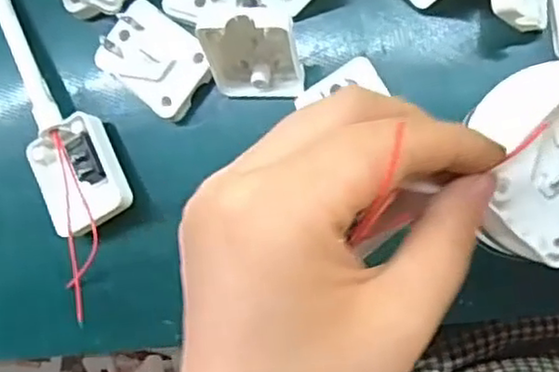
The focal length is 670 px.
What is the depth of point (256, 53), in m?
0.272
